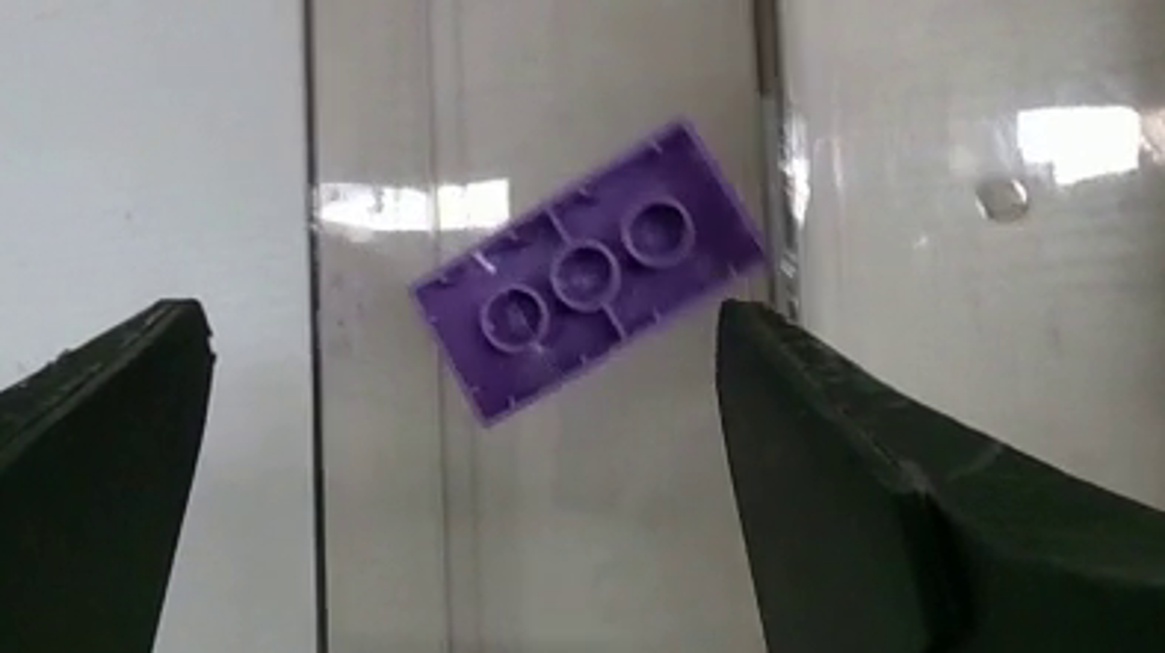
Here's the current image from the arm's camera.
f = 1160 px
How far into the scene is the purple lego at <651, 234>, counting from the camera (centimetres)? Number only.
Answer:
21.2
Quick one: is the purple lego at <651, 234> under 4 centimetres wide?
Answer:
yes
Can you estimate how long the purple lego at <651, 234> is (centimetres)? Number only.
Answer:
6.2
